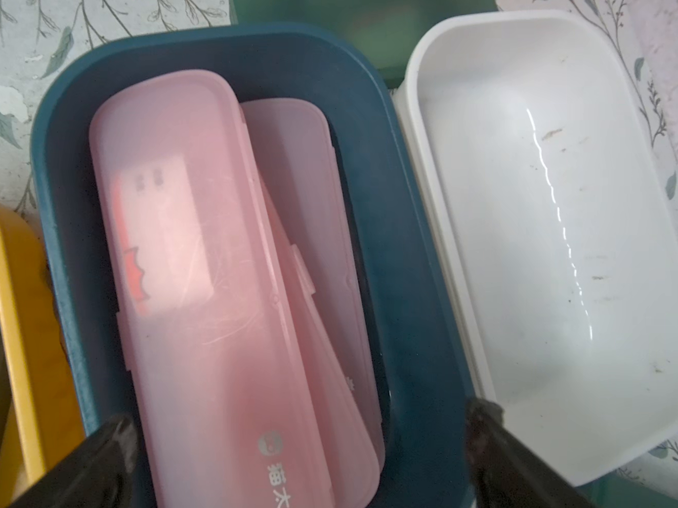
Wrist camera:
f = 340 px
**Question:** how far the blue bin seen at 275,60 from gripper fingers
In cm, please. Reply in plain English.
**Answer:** Straight-line range from the fingertips to the blue bin seen at 275,60: 16.8 centimeters.

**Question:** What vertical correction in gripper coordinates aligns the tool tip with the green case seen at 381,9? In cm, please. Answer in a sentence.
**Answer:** For the arm to point straight at the green case seen at 381,9, its up/down shift in the gripper's own frame is 11.7 centimeters up.

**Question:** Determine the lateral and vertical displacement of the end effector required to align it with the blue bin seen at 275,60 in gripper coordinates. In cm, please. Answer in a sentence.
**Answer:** The alignment correction needed for the blue bin seen at 275,60 in the gripper's own frame is 1.5 centimeters left and 8.6 centimeters up.

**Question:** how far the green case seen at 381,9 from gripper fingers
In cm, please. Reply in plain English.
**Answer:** Straight-line range from the fingertips to the green case seen at 381,9: 26.1 centimeters.

